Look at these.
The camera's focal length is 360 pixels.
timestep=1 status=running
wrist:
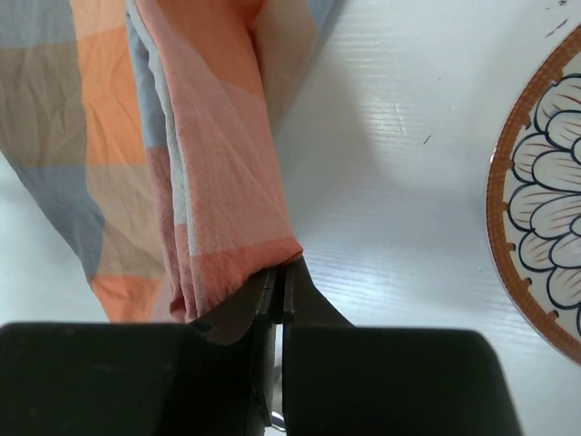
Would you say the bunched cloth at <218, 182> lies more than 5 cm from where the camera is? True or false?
true
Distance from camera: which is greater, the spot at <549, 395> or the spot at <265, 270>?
the spot at <549, 395>
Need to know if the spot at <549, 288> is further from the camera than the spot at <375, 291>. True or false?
false
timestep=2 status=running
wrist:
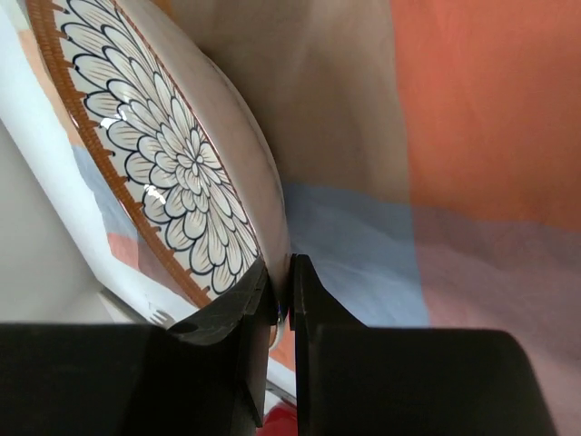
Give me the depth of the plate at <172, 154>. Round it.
21 cm
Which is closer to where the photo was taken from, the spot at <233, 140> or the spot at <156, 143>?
the spot at <233, 140>
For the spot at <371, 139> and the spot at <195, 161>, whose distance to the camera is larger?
the spot at <195, 161>
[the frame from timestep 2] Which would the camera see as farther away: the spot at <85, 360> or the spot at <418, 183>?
the spot at <418, 183>
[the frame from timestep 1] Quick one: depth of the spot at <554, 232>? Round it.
19 cm
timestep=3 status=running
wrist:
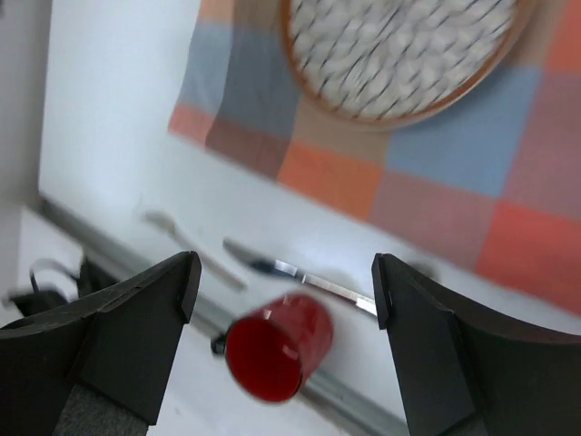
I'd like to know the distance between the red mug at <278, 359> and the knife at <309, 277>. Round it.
9 cm
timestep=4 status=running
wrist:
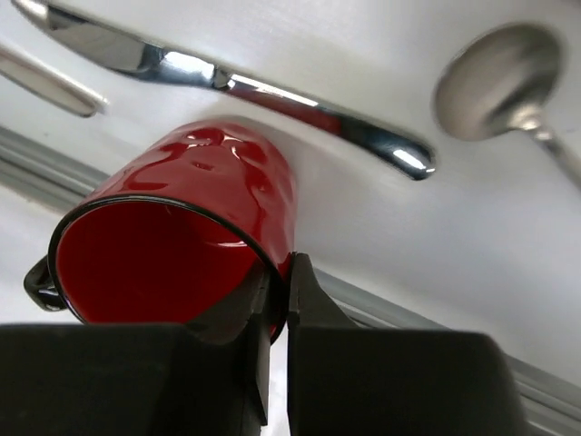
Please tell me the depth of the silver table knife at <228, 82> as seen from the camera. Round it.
18 cm
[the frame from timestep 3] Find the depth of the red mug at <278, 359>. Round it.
38 cm
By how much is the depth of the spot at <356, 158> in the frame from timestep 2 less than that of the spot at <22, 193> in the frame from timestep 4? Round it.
12 cm
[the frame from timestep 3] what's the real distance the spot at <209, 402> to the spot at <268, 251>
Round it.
25 cm
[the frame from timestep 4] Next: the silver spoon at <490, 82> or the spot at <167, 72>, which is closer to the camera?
the silver spoon at <490, 82>
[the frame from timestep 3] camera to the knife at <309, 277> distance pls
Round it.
39 cm
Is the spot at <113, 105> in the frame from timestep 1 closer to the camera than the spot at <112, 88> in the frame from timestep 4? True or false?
false
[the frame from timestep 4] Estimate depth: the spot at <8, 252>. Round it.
30 cm
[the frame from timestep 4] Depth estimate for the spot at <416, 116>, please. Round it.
17 cm
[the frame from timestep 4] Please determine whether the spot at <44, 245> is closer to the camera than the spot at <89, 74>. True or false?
false
